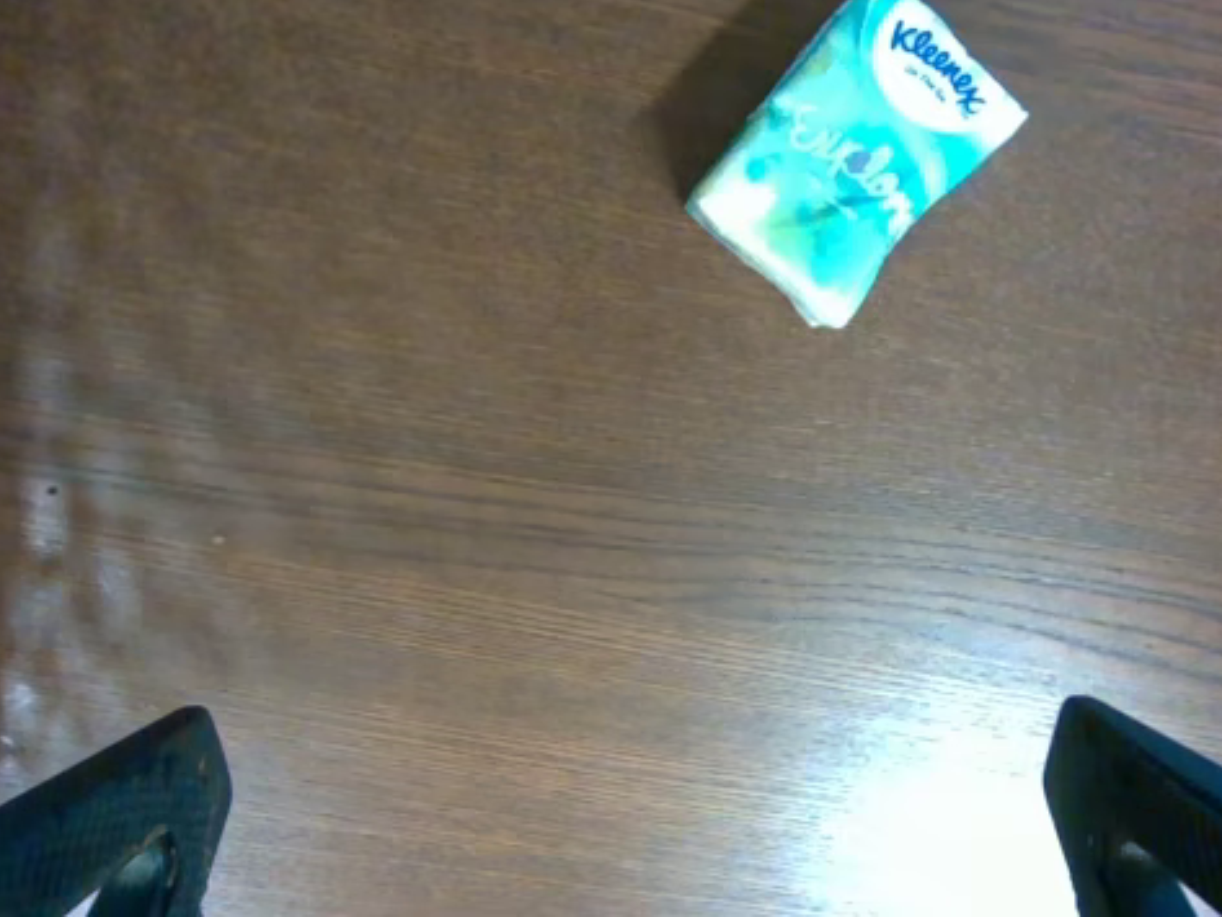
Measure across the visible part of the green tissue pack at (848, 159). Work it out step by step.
Physical size ≈ 7.4 cm
Opposite edges: (753, 267), (955, 39)
Size in pixels = √((955 − 753)² + (267 − 39)²) = 305 px
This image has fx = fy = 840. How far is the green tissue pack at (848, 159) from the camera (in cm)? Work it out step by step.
Distance from the camera = focal length × physical size / size in pixels = 840 × 7.4 / 305 = 20.4 cm
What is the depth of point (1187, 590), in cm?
27.4
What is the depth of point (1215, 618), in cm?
27.7
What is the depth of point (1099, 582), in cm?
27.2
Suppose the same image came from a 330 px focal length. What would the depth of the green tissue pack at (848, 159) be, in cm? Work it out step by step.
Distance from the camera = focal length × physical size / size in pixels = 330 × 7.4 / 305 = 8.0 cm
